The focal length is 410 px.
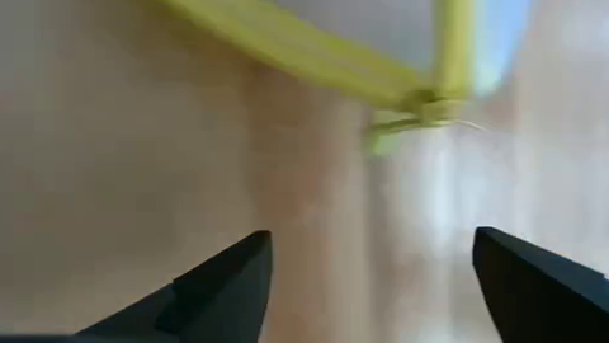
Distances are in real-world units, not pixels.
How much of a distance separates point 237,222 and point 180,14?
0.06 m

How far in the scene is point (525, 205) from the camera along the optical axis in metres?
0.20

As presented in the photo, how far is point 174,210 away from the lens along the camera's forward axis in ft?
0.38

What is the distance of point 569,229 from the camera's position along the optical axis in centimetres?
22.1

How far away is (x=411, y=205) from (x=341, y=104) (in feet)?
0.17

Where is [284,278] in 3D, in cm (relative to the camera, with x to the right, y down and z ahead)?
(-0.6, 3.5, 13.5)

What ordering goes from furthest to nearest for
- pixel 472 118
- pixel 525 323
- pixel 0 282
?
pixel 472 118
pixel 0 282
pixel 525 323

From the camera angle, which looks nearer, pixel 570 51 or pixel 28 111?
pixel 28 111

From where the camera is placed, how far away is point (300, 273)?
138 millimetres

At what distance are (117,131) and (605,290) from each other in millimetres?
111

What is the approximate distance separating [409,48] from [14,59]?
117 millimetres

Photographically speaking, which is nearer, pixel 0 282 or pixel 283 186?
pixel 0 282

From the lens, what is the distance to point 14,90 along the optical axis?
0.10 meters

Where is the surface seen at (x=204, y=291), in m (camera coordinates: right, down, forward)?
(-0.016, 0.020, 0.070)

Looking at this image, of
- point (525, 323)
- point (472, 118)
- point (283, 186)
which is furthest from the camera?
point (472, 118)

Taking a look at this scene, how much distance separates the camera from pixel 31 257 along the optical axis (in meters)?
0.10

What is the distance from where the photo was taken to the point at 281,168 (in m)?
0.13

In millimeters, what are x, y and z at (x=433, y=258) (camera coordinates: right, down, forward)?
(55, 37, 169)

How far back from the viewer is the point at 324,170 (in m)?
0.14

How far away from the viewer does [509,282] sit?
8.5cm

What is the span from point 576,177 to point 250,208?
193mm

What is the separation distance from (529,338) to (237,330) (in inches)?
2.26

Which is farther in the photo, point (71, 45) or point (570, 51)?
point (570, 51)
